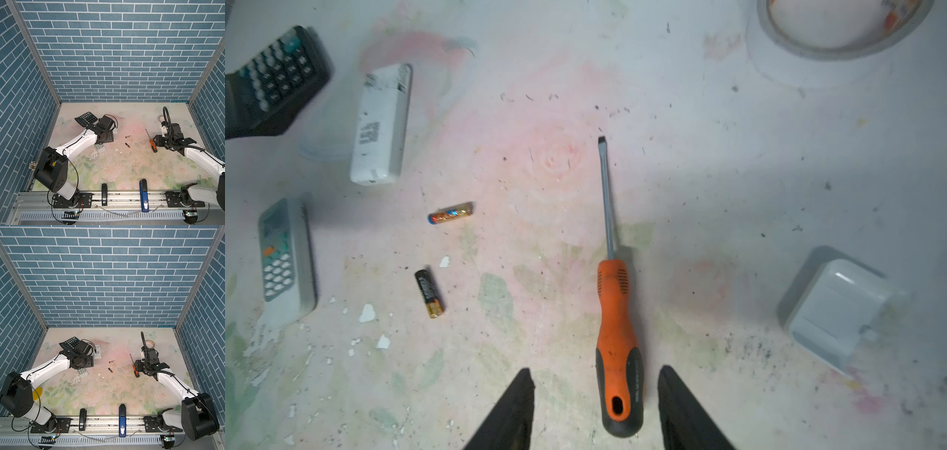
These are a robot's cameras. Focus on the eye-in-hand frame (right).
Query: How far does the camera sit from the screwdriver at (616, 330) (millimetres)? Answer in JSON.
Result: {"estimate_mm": 164}
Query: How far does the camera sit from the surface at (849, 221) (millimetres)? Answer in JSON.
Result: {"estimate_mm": 161}
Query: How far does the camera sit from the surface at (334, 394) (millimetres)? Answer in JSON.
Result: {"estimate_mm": 249}
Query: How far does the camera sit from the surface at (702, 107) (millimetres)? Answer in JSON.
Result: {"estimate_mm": 197}
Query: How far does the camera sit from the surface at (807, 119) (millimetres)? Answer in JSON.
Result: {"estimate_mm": 176}
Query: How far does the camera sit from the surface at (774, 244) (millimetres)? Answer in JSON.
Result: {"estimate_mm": 170}
